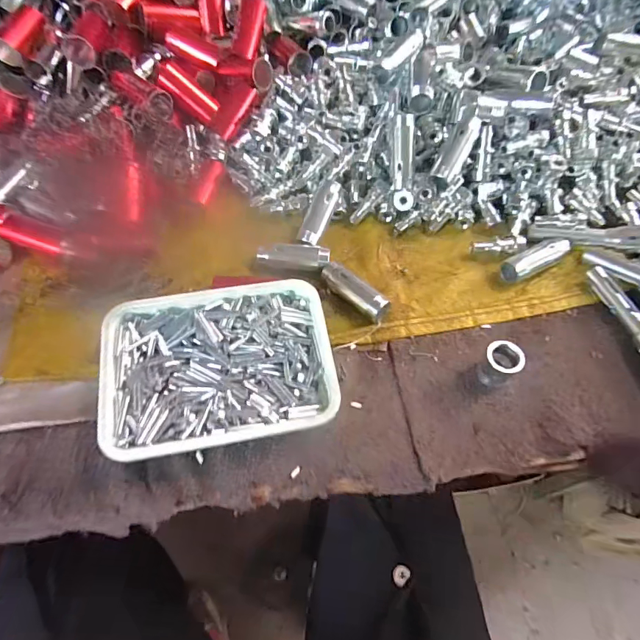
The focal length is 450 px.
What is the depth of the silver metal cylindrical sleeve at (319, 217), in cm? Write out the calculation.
Endpoints: (334, 180), (306, 244)
Physical size ≈ 7.0 cm
Size in the image = √((334 - 306)² + (244 - 180)²) = 70 px
Distance = focal length · physical size / size in the image = 450 · 7.0 / 70 = 45.0 cm
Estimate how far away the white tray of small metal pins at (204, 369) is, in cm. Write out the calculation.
Endpoints: (98, 388), (331, 346)
Physical size ≈ 19.3 cm
Size in the image = √((331 - 98)² + (388 - 346)²) = 237 px
Distance = focal length · physical size / size in the image = 450 · 19.3 / 237 = 36.6 cm
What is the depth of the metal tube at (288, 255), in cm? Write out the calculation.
Endpoints: (255, 255), (330, 259)
Physical size ≈ 7.2 cm
Size in the image = √((330 - 255)² + (259 - 255)²) = 75 px
Distance = focal length · physical size / size in the image = 450 · 7.2 / 75 = 43.2 cm
